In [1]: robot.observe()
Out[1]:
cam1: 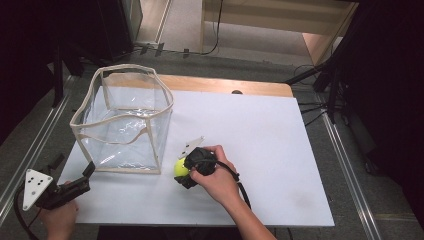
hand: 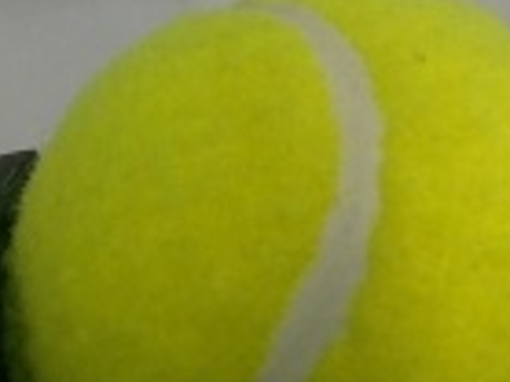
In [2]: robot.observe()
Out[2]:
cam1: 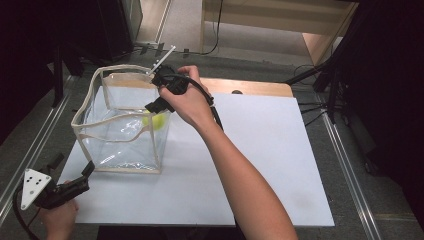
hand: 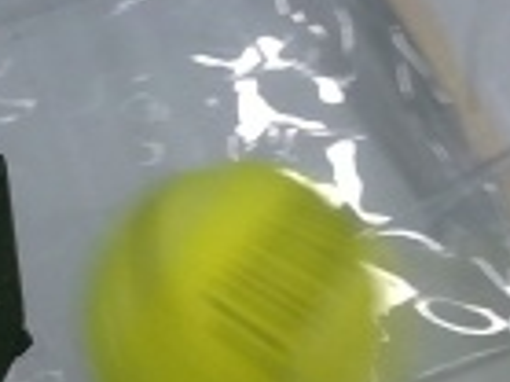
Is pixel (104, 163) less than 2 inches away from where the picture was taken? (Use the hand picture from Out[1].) no
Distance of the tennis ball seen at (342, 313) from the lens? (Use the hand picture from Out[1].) The depth is 2.5 inches.
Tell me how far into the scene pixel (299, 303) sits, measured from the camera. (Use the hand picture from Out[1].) About 2.5 inches.
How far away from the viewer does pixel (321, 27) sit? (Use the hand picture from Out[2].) Roughly 13.4 inches from the viewpoint.
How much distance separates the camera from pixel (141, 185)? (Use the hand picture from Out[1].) The camera is 2.8 inches from pixel (141, 185).
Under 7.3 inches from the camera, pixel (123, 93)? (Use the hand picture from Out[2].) no
